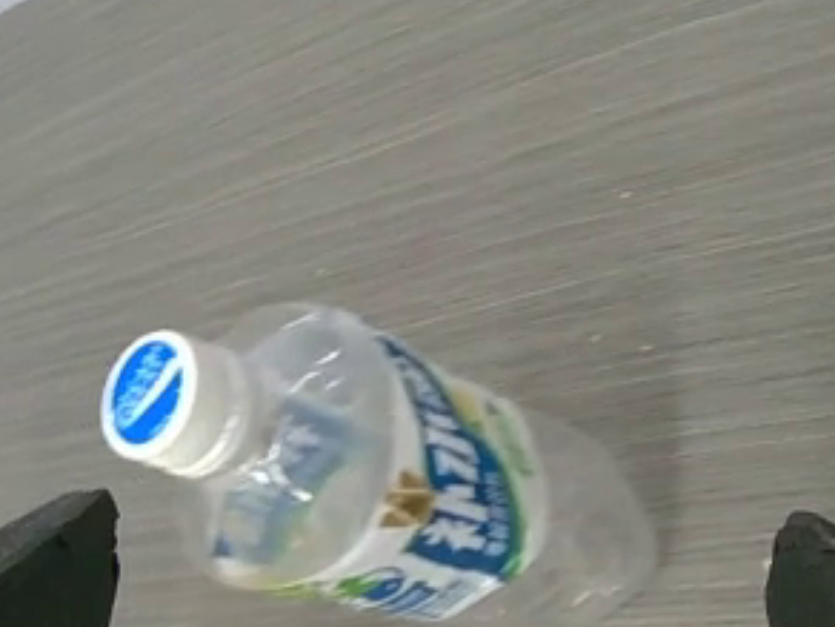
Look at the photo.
Prompt: Is it false that the cap located at (175,393) sits left of the photo's centre?
Response: no

Prompt: One statement says the cap located at (175,393) is right of the image centre; another says it is left. Which should be accepted, the second or the first?
Response: the second

Prompt: Would someone be mistaken to describe the bottle located at (358,476) as smaller than the cap located at (175,393)?
Response: yes

